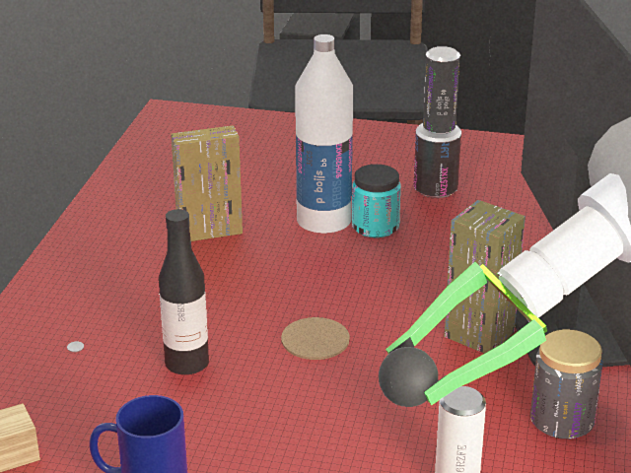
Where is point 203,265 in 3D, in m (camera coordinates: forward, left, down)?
(1.991, 0.170, 0.044)

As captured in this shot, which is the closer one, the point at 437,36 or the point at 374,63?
the point at 374,63

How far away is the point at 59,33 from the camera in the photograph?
4.649 m

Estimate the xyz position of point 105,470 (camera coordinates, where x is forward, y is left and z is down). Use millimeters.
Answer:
(1551, 249, 277)

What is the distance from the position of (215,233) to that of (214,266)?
0.274 feet

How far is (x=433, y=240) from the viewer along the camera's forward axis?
80.73 inches

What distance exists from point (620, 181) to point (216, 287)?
82.1 centimetres

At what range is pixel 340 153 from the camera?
6.583 ft

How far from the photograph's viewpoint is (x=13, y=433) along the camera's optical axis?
1576 mm

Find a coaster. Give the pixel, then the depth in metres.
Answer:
(315, 338), 1.823 metres

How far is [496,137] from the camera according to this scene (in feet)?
7.717

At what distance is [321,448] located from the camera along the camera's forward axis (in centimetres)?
163.0

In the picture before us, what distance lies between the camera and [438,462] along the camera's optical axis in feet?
5.050

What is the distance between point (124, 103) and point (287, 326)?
243.6 centimetres

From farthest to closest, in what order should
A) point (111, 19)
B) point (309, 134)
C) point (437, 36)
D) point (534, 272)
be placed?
point (111, 19) → point (437, 36) → point (309, 134) → point (534, 272)

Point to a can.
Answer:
(441, 90)

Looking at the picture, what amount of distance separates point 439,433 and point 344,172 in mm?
615

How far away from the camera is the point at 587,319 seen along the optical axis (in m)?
1.849
